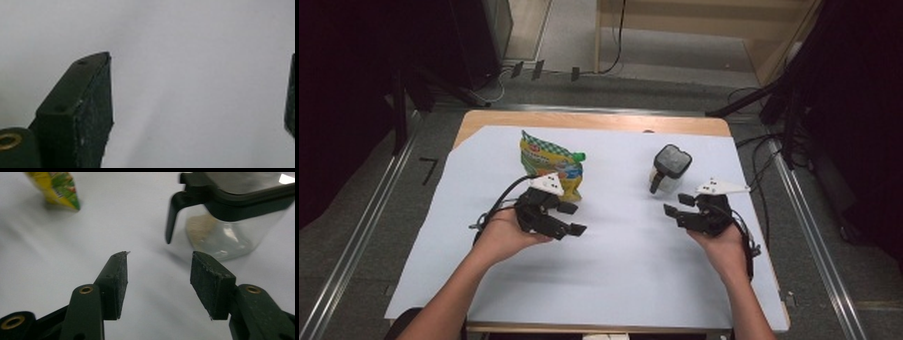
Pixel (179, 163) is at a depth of 18 centimetres.
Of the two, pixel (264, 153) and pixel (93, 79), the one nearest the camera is pixel (93, 79).
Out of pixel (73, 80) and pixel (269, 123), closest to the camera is pixel (73, 80).
